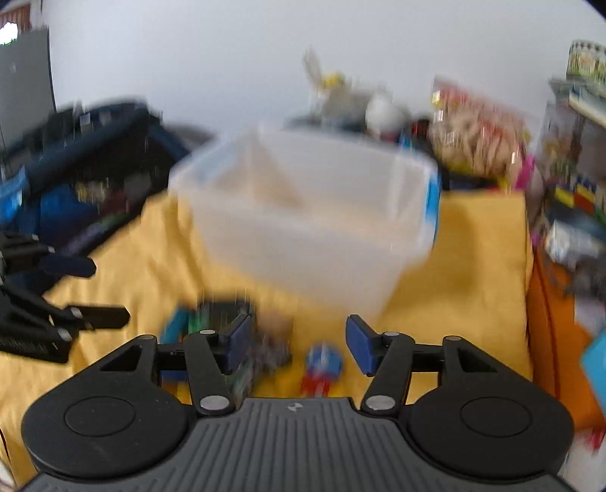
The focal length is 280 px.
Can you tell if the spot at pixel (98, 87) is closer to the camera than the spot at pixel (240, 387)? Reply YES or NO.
NO

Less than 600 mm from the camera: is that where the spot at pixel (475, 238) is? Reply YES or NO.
YES

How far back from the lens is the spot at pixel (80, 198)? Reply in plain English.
660 mm, roughly.

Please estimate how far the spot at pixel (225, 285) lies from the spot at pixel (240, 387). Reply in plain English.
They're about 142 mm apart.

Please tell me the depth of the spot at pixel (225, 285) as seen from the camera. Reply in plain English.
About 334 mm from the camera.

